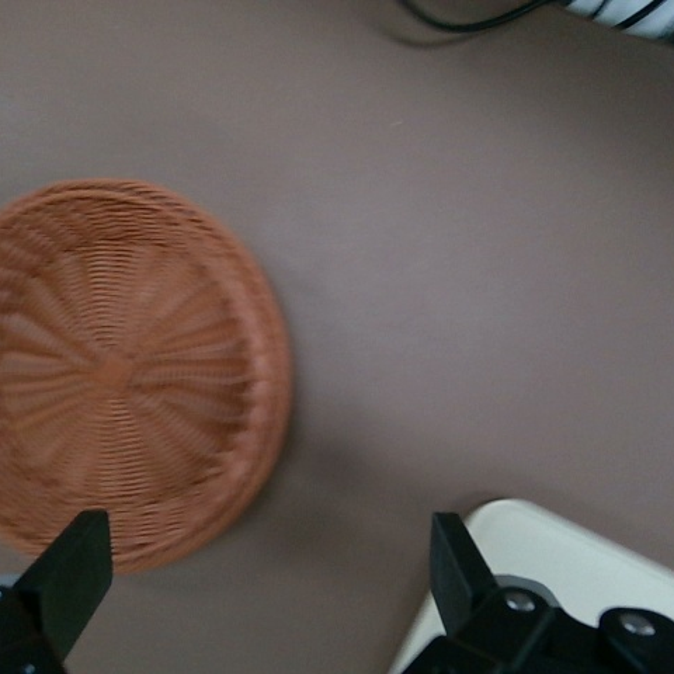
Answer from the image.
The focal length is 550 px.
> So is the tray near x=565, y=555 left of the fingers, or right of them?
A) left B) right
B) right
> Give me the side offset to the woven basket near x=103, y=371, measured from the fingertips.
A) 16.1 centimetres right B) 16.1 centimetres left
B) 16.1 centimetres left
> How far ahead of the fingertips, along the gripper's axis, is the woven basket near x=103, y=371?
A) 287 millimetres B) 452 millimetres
A) 287 millimetres
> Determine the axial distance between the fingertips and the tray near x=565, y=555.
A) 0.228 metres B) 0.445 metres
A) 0.228 metres
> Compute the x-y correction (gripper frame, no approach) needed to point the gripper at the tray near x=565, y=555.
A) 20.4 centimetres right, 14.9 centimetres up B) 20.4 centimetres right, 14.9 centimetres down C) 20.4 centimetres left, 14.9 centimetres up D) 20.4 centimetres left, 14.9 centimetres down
B) 20.4 centimetres right, 14.9 centimetres down
